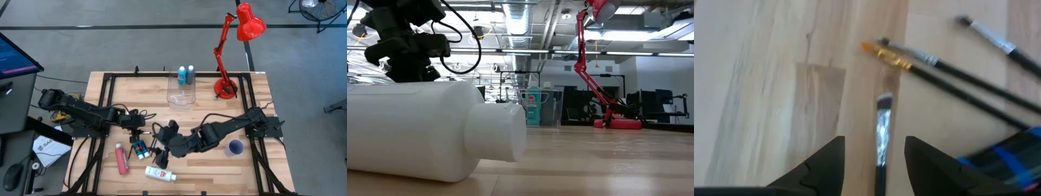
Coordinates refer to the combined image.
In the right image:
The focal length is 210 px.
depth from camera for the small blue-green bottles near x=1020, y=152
13.7 cm.

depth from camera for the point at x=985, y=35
18.5 cm.

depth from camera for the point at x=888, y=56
17.1 cm.

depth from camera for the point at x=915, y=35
18.0 cm.

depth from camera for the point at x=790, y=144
15.3 cm.

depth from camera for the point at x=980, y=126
16.8 cm.

